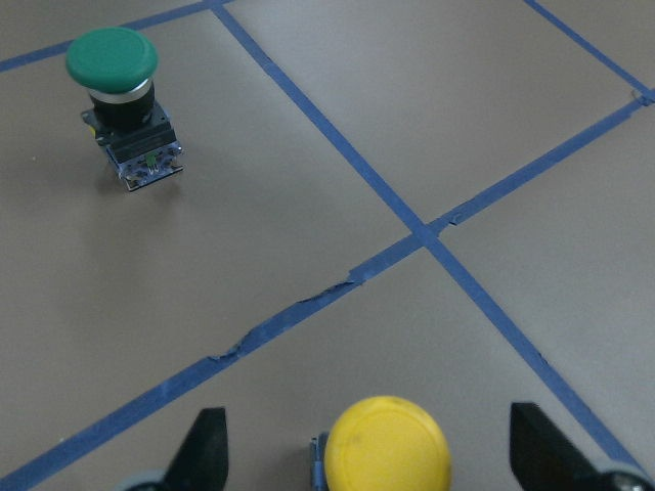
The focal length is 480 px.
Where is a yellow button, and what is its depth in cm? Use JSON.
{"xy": [385, 445], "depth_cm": 14.0}
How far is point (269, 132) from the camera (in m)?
0.30
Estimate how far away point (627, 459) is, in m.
0.22
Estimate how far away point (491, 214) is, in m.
0.29
